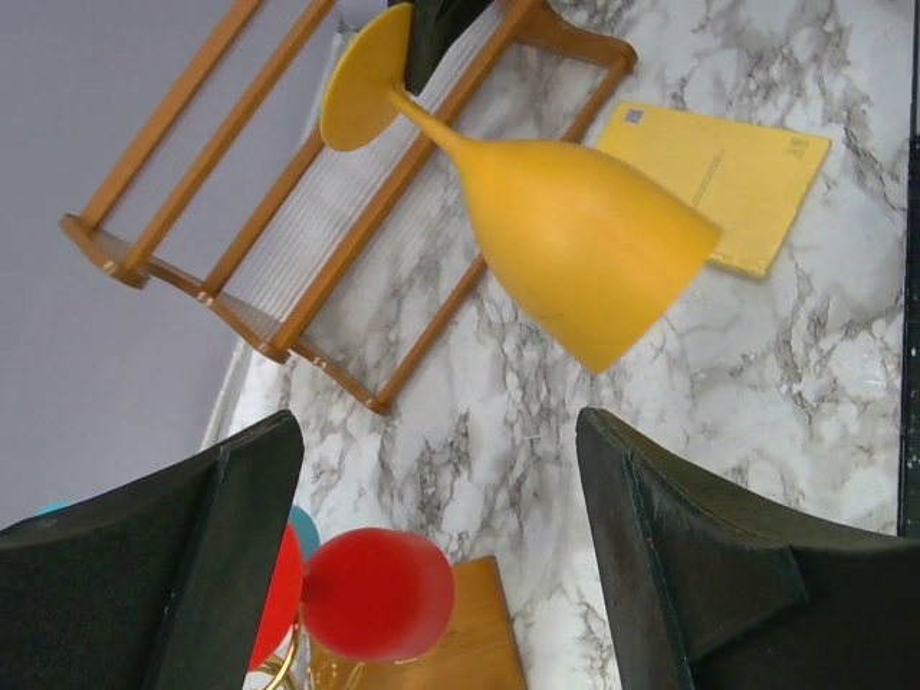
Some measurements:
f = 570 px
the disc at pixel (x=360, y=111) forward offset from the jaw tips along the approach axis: 7 inches
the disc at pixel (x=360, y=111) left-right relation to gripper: left
